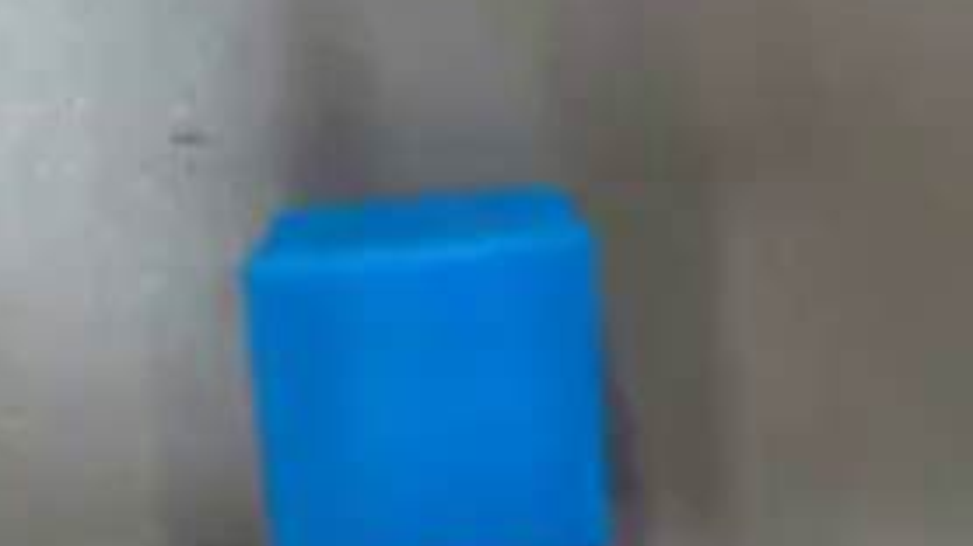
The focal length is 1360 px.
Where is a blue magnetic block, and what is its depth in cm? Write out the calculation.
Position in the image: (428, 330)
Endpoints: (256, 400), (598, 371)
Size in the image = sqrt((598 - 256)^2 + (400 - 371)^2) = 343 px
Physical size ≈ 3.4 cm
Distance = focal length * physical size / size in the image = 1360 * 3.4 / 343 = 13.5 cm
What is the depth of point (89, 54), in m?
0.162
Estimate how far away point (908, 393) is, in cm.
17.6
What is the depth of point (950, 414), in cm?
17.7
